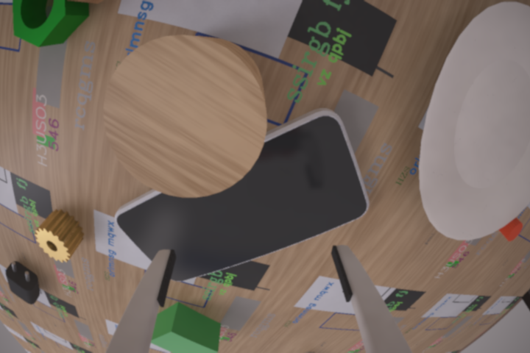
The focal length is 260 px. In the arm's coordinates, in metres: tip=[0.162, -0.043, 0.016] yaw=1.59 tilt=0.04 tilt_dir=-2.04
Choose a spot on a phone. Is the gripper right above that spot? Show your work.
Phone: at (259, 207)
Going straight down, the gripper lands at: (254, 213)
Error right in the picture ≈ 0.003 m
Error up in the picture ≈ 0.004 m
Picture right, in the arm's axes = (cos(yaw), sin(yaw)) = (cos(1.59), sin(1.59)) = (-0.019, 1.000)
Picture up, in the arm's axes = (-sin(yaw), cos(yaw)) = (-1.000, -0.019)
Move = error right × picture right + error up × picture up = 0.003 × (-0.019, 1.000) + 0.004 × (-1.000, -0.019) = (-0.004, 0.003) m
New position = tip + move = (0.162, -0.043) + (-0.004, 0.003) = (0.158, -0.040) m
Distance to move = √((-0.004)² + 0.003²) = 0.005 m
Lined up (within 0.02 m)? 0.005 < 0.02, so yes
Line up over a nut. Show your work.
Nut: at (54, 26)
Going straight down, the gripper lands at: (254, 213)
Error right in the picture ≈ -0.088 m
Error up in the picture ≈ 0.108 m
Picture right, in the arm's axes = (cos(yaw), sin(yaw)) = (cos(1.59), sin(1.59)) = (-0.019, 1.000)
Picture up, in the arm's axes = (-sin(yaw), cos(yaw)) = (-1.000, -0.019)
Move = error right × picture right + error up × picture up = -0.088 × (-0.019, 1.000) + 0.108 × (-1.000, -0.019) = (-0.106, -0.090) m
New position = tip + move = (0.162, -0.043) + (-0.106, -0.090) = (0.056, -0.133) m
Distance to move = √((-0.106)² + (-0.090)²) = 0.139 m
Lined up before the move (within 0.02 m)? 0.139 ≥ 0.02, so no
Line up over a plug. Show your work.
Plug: at (23, 282)
Going straight down, the gripper lands at: (254, 213)
Error right in the picture ≈ -0.242 m
Error up in the picture ≈ -0.095 m
Picture right, in the arm's axes = (cos(yaw), sin(yaw)) = (cos(1.59), sin(1.59)) = (-0.019, 1.000)
Picture up, in the arm's axes = (-sin(yaw), cos(yaw)) = (-1.000, -0.019)
Move = error right × picture right + error up × picture up = -0.242 × (-0.019, 1.000) + (-0.095) × (-1.000, -0.019) = (0.100, -0.240) m
New position = tip + move = (0.162, -0.043) + (0.100, -0.240) = (0.262, -0.283) m
Distance to move = √(0.100² + (-0.240)²) = 0.260 m
Lined up before the move (within 0.02 m)? 0.260 ≥ 0.02, so no
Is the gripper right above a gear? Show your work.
Gear: at (59, 234)
Going straight down, the gripper lands at: (254, 213)
Error right in the picture ≈ -0.130 m
Error up in the picture ≈ -0.014 m
Picture right, in the arm's axes = (cos(yaw), sin(yaw)) = (cos(1.59), sin(1.59)) = (-0.019, 1.000)
Picture up, in the arm's axes = (-sin(yaw), cos(yaw)) = (-1.000, -0.019)
Move = error right × picture right + error up × picture up = -0.130 × (-0.019, 1.000) + (-0.014) × (-1.000, -0.019) = (0.016, -0.130) m
New position = tip + move = (0.162, -0.043) + (0.016, -0.130) = (0.178, -0.173) m
Distance to move = √(0.016² + (-0.130)²) = 0.131 m
Lined up (within 0.02 m)? 0.131 ≥ 0.02, so no
